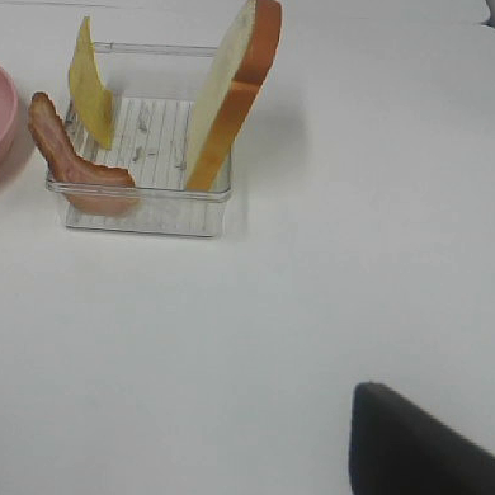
gap fingertips the bread located at (245, 55) = 348 mm
claw tip to the bacon strip distance = 357 mm
